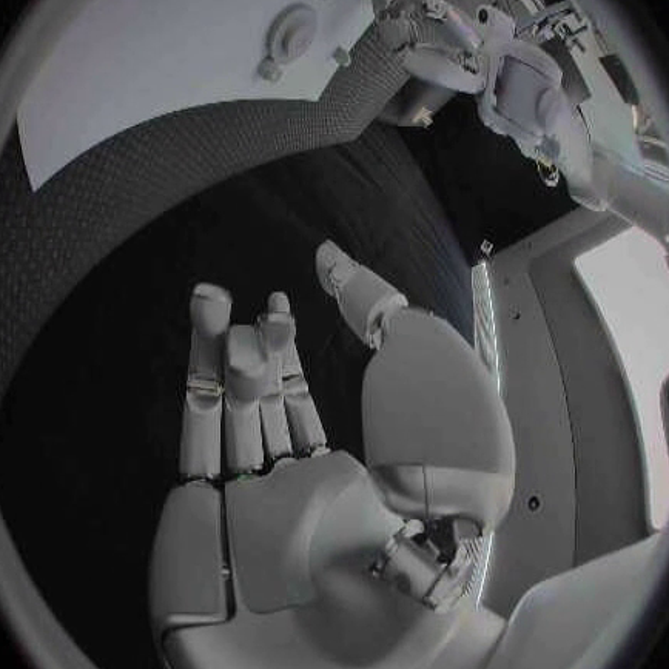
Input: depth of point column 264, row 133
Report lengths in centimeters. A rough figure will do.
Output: Roughly 26 centimeters from the viewpoint.
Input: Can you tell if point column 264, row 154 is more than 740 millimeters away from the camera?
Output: Nope.
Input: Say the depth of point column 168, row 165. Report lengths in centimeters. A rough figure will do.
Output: About 15 centimeters.
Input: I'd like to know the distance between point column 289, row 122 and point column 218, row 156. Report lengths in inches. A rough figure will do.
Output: Approximately 6 inches.
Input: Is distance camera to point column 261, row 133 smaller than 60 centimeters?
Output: Yep.
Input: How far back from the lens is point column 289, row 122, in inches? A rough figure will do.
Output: Maybe 11 inches.
